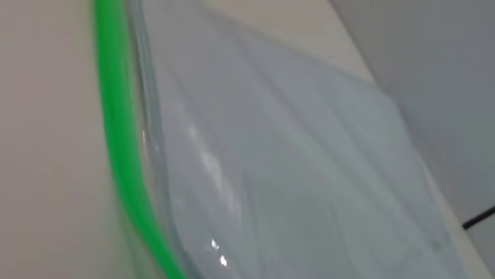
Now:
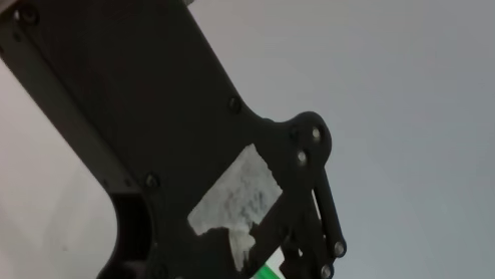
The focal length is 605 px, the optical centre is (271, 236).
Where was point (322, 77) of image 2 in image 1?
out of view
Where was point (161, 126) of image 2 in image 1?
out of view
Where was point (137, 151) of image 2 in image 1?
out of view
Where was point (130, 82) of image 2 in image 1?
out of view
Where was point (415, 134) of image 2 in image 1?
out of view
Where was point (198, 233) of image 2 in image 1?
out of view
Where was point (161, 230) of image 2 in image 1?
out of view
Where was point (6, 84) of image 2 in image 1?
out of view
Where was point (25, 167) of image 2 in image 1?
out of view
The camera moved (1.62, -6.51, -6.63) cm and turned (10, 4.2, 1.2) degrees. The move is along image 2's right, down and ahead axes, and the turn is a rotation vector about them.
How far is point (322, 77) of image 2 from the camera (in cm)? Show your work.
Match in image 1: out of view, so can't triangulate
Estimated depth ≈ 47.4 cm
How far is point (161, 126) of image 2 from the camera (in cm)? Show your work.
Match in image 1: out of view, so can't triangulate
Estimated depth ≈ 14.9 cm
